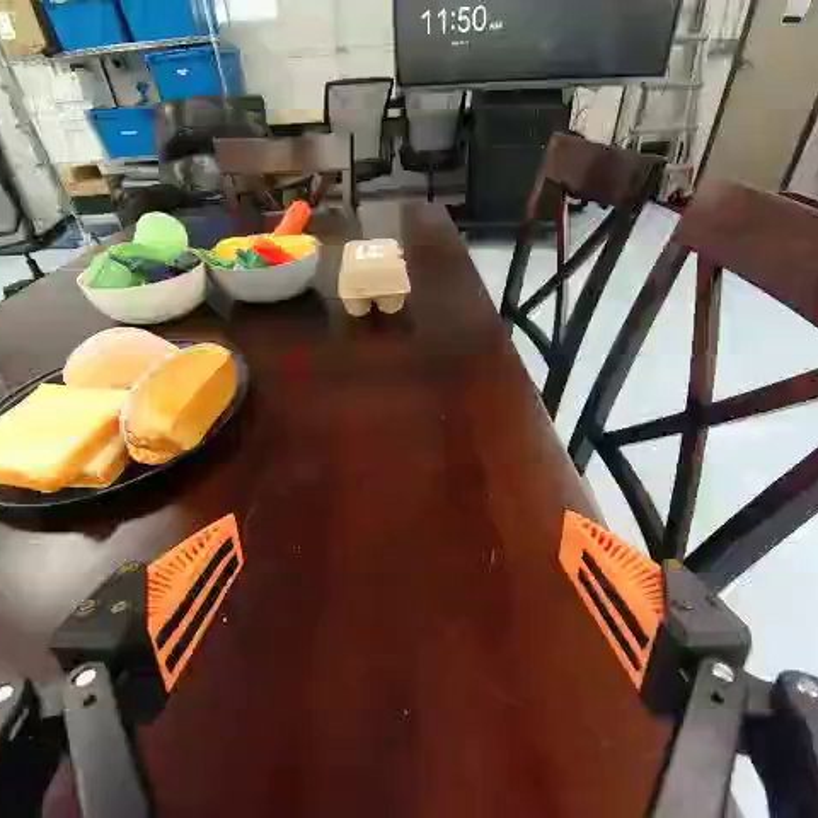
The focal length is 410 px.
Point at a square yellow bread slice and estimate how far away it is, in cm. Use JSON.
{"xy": [31, 433], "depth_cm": 33.8}
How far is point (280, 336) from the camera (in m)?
0.537
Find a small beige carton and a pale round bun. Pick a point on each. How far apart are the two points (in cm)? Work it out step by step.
Small beige carton: pixel (375, 276), depth ~ 53.9 cm
Pale round bun: pixel (118, 358), depth ~ 41.5 cm
Offset in the image plane ~ 28.6 cm
Depth offset = 53.9 - 41.5 = 12.4 cm
Distance = sqrt(offset in the image plane**2 + depth offset**2) = sqrt(28.6**2 + 12.4**2) = 31.2 cm
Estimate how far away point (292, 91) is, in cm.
315.5
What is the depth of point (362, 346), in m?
0.511
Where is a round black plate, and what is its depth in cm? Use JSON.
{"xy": [96, 495], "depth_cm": 32.4}
